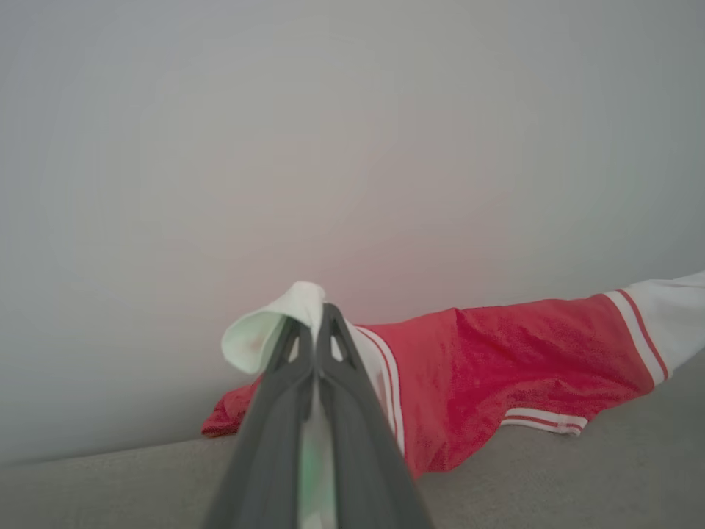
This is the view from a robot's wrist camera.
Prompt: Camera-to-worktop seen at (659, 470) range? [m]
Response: 0.248 metres

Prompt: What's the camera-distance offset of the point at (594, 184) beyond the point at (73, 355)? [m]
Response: 0.094 metres

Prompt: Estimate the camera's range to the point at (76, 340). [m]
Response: 0.264 metres

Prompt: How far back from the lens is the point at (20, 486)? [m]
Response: 0.209 metres

